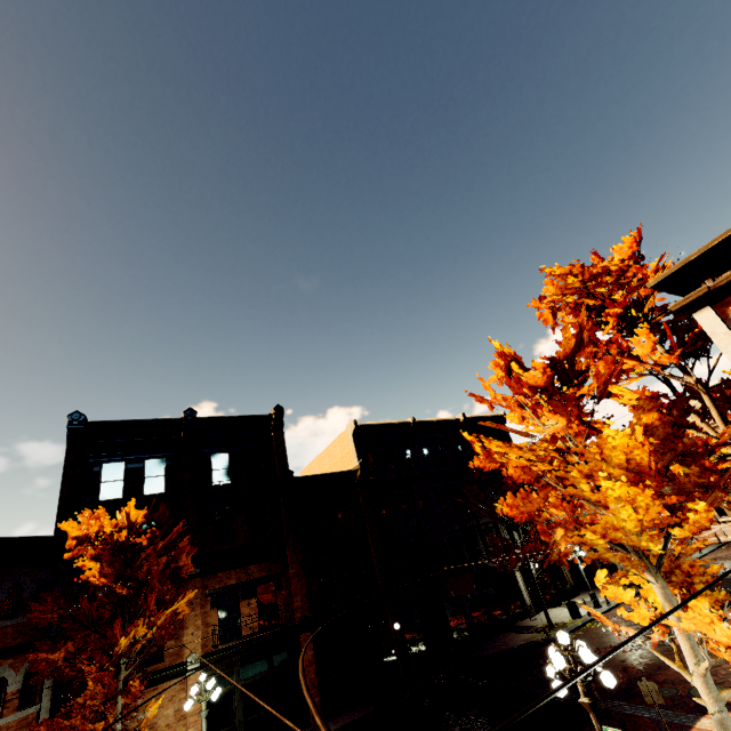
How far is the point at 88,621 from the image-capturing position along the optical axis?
1248 centimetres

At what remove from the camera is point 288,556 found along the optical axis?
19.4 meters

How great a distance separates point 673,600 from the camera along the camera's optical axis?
292 inches

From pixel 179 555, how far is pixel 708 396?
2129 cm

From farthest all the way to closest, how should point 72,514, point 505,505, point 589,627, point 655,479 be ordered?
1. point 589,627
2. point 72,514
3. point 505,505
4. point 655,479

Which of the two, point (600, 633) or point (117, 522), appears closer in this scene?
point (117, 522)

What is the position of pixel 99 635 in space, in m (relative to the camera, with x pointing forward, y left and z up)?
(12.75, 9.26, -9.42)

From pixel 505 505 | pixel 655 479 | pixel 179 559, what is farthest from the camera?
pixel 179 559

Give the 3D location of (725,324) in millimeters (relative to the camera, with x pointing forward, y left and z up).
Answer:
(7129, -7029, 791)

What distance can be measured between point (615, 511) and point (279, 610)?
15.6 meters

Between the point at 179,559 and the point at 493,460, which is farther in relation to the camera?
the point at 179,559

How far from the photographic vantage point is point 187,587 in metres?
16.8

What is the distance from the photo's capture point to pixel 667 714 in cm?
1087

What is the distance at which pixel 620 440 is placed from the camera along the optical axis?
727 centimetres

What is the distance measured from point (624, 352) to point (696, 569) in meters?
8.27

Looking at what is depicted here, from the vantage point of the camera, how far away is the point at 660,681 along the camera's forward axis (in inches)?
502

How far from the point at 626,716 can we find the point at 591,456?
9998 millimetres

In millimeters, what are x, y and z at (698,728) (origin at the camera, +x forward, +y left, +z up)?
(9945, -9060, -9868)

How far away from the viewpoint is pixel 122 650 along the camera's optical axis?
1239 cm

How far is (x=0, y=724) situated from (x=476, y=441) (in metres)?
23.6

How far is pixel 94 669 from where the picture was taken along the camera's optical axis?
11711mm

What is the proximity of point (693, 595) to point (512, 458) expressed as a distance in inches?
241

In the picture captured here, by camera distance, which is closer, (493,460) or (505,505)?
(505,505)
